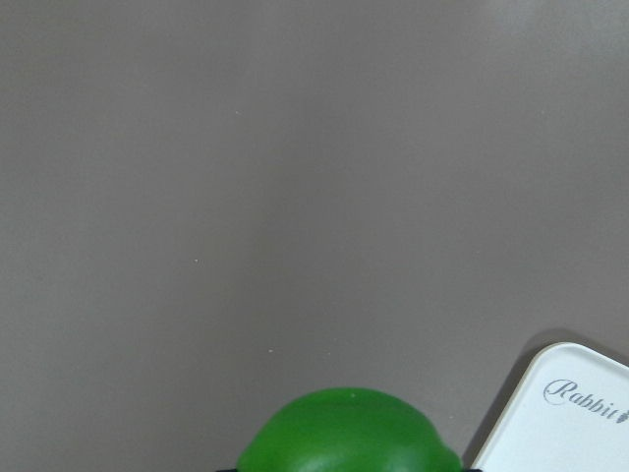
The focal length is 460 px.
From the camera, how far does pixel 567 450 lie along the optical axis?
43.5 cm

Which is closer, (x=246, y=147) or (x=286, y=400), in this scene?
(x=246, y=147)

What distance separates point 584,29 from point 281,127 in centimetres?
27.2

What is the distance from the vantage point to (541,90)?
394mm

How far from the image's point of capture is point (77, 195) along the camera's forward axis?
0.400 m

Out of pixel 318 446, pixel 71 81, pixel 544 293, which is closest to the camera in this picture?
pixel 318 446

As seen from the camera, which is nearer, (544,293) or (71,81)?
(71,81)

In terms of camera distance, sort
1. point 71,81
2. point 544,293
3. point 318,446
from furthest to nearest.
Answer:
point 544,293
point 71,81
point 318,446

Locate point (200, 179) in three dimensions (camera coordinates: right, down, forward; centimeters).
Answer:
(-10.0, -5.2, 40.0)

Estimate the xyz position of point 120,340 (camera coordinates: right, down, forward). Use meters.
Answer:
(-0.177, 0.093, 0.417)

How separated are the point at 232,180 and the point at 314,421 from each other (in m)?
0.277

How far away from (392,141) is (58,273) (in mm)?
319

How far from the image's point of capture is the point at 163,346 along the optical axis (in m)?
0.418

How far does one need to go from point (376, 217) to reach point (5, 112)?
1.094ft

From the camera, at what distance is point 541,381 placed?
42.5cm

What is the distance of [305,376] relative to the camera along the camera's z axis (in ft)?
1.390

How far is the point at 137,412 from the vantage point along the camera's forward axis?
0.426 m

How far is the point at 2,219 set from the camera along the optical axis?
1.319 feet

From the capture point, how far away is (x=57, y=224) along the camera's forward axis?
1.323 ft

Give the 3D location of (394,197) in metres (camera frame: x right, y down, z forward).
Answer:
(0.070, -0.037, 0.404)

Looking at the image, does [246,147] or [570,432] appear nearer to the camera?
[246,147]

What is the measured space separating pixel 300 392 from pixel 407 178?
219 millimetres

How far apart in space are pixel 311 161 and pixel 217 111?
0.091 m
